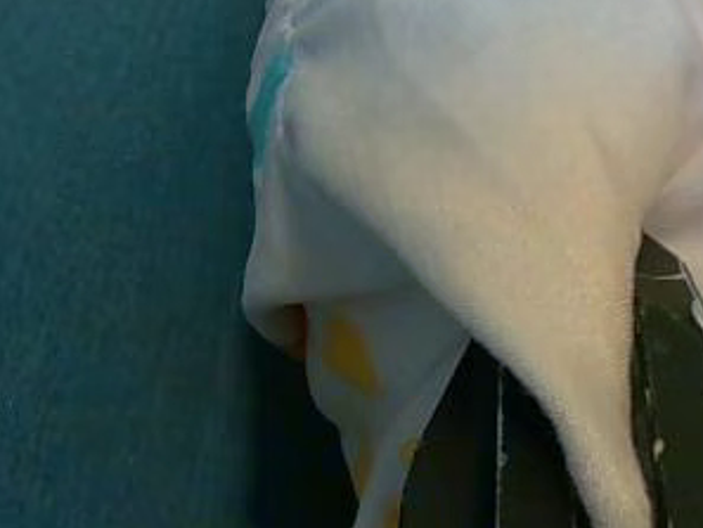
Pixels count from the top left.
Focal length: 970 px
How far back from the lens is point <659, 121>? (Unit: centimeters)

9.8 cm

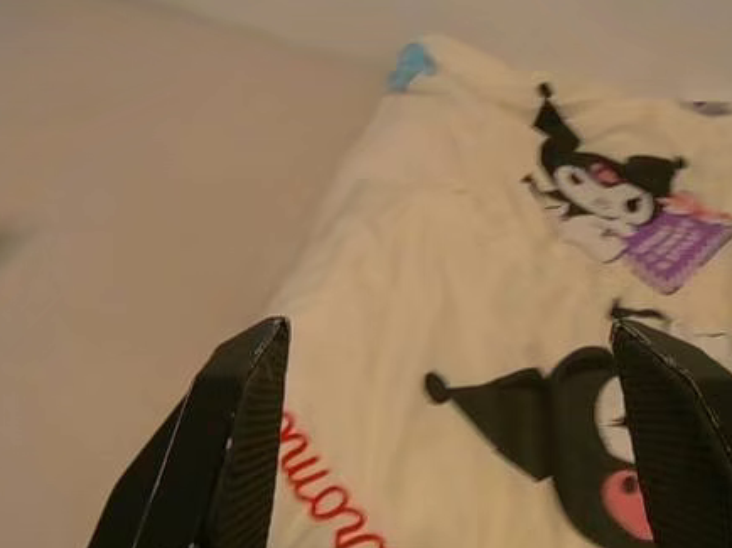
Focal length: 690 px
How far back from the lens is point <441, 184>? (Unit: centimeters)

63.9 cm

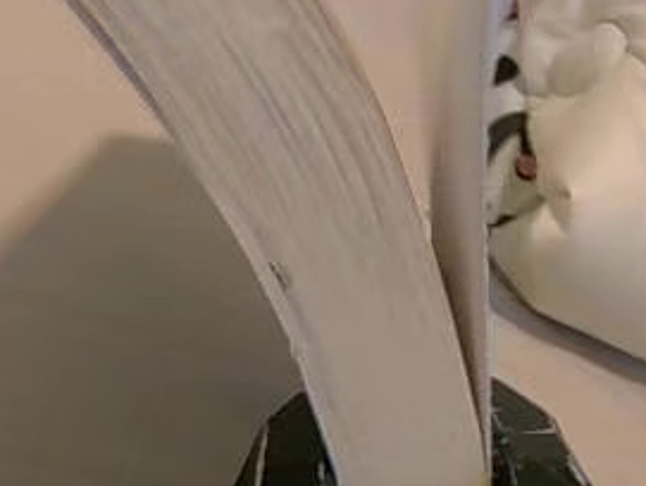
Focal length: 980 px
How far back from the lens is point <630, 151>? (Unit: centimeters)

33.0 cm

